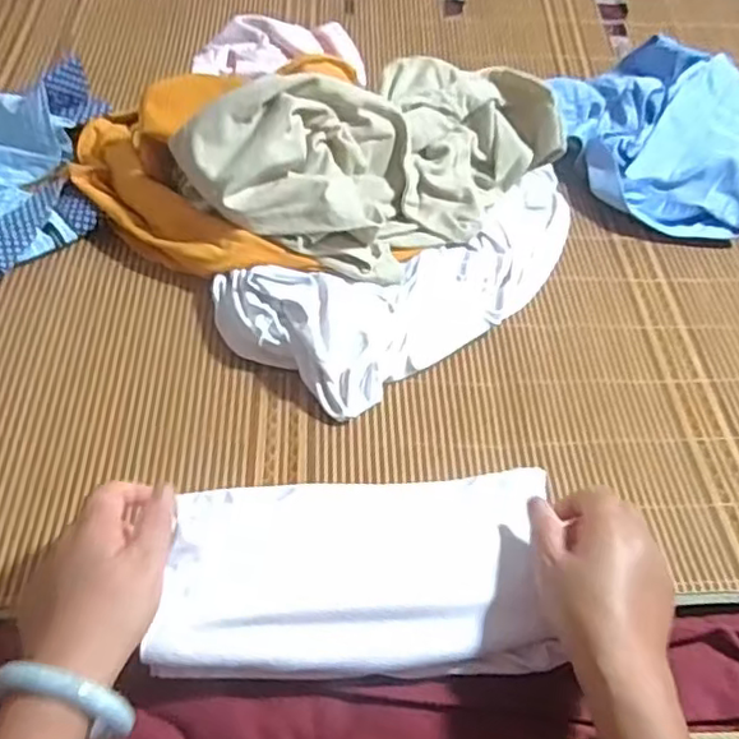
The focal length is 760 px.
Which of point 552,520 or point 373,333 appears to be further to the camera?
point 373,333

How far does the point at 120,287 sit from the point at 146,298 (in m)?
0.027

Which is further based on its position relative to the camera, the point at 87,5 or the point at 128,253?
the point at 87,5

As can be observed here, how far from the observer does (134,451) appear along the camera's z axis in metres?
0.595

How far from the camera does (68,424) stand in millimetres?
606

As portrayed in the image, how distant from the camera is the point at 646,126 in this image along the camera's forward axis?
35.56 inches

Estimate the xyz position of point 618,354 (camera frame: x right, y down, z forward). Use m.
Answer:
(0.231, -0.011, 0.707)

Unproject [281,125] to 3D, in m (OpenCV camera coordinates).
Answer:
(-0.074, -0.201, 0.681)

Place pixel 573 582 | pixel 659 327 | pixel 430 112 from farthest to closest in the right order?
pixel 430 112, pixel 659 327, pixel 573 582

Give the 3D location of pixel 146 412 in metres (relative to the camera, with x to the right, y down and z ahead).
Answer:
(-0.182, 0.038, 0.623)

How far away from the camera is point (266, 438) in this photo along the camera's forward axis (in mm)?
603

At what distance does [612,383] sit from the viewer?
0.681 m

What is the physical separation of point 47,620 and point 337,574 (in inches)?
7.19

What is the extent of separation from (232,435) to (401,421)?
140 mm

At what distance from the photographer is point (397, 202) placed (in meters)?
0.785

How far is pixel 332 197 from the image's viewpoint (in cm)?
69.3

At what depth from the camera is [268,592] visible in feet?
1.572

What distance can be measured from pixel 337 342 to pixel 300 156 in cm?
19.3

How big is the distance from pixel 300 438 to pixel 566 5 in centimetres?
83.8

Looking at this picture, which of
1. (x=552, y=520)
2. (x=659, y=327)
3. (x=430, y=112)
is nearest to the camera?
(x=552, y=520)

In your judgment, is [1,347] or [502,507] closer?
[502,507]

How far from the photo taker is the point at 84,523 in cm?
43.1

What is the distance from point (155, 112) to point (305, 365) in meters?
0.281
